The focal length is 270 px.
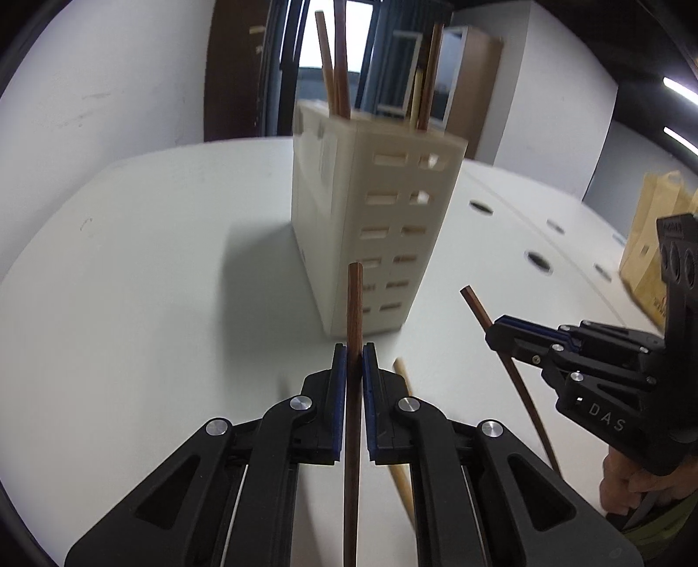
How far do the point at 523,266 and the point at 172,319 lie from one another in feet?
1.554

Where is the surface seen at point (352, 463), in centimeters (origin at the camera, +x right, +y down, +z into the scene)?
(0.1, 7.8, 9.9)

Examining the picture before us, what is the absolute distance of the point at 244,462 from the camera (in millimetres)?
60

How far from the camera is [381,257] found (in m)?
0.172

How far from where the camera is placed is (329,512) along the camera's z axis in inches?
4.65

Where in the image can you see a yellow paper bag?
(651,226)

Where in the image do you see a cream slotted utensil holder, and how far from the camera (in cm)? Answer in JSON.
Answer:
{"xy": [371, 218], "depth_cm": 15.0}

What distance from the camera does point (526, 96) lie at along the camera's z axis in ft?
4.639

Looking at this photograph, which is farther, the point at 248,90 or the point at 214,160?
the point at 248,90

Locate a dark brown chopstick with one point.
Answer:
[353, 305]

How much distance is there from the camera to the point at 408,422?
0.070m

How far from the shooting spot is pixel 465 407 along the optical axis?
185mm

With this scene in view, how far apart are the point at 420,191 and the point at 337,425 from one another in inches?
5.05

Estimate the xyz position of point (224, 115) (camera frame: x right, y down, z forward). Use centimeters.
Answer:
(-94.5, -127.4, 158.9)

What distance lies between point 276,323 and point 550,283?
0.409 meters

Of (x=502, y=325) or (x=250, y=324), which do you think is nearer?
(x=502, y=325)

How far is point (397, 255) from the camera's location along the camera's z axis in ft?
0.574

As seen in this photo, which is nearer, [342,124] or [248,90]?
[342,124]

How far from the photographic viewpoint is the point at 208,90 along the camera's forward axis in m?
1.410

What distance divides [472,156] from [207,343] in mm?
2498
